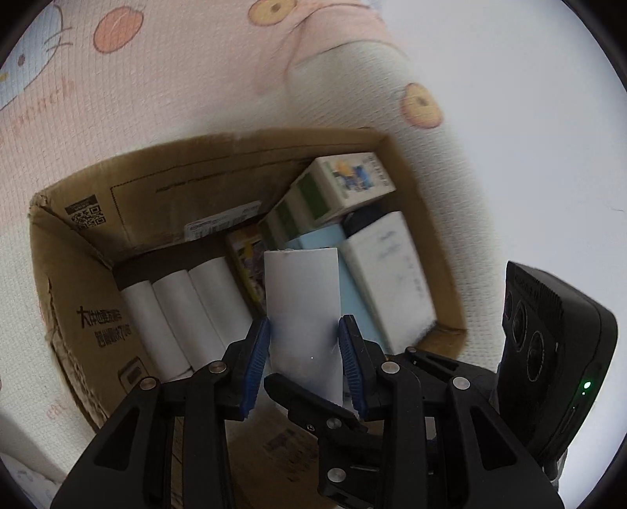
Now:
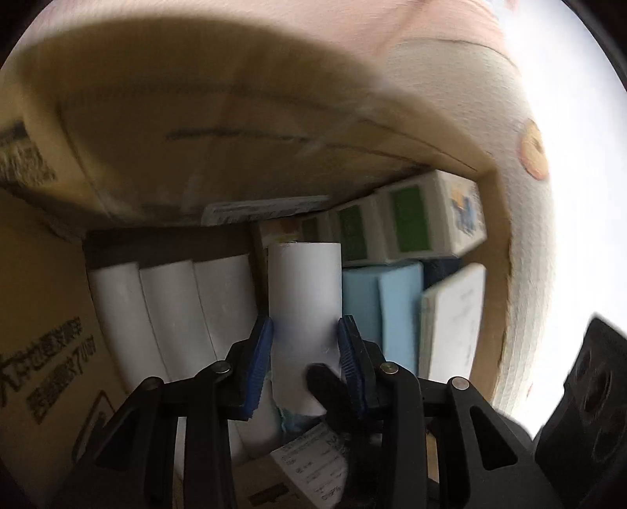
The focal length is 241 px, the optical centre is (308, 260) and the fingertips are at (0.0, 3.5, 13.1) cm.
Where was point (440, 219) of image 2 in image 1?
[327, 188]
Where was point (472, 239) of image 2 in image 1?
[372, 194]
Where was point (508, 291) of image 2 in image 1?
[433, 226]
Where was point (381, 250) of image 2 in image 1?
[306, 224]
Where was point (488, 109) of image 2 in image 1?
[372, 92]
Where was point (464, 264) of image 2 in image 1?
[382, 214]
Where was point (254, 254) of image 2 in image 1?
[229, 256]
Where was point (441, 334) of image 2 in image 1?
[371, 273]
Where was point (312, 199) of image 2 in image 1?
[250, 205]
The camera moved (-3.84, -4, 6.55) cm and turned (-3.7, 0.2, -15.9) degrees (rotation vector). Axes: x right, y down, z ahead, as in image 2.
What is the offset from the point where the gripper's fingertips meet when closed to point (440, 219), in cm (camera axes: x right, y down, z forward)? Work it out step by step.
Same point in image 1: (327, 188)
Lens distortion: too large to triangulate
Depth ≈ 11.1 cm
Right of the camera ≈ 6.9 cm
Down from the camera ≈ -2.2 cm
From the fingertips = (right, down, depth) - fingertips = (6.9, -2.2, 11.1) - (0.0, 3.5, 13.1) = (6.9, -5.7, -2.0) cm
If I closed now, would that point be between the fingertips? no
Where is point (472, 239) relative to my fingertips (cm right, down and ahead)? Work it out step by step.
Same point in image 1: (372, 194)
Lens distortion: too large to triangulate
Depth ≈ 13.6 cm
Right of the camera ≈ 11.2 cm
Down from the camera ≈ -1.4 cm
From the fingertips = (right, down, depth) - fingertips = (11.2, -1.4, 13.6) - (0.0, 3.5, 13.1) = (11.2, -4.9, 0.5) cm
If I closed now, would that point be between the fingertips? no
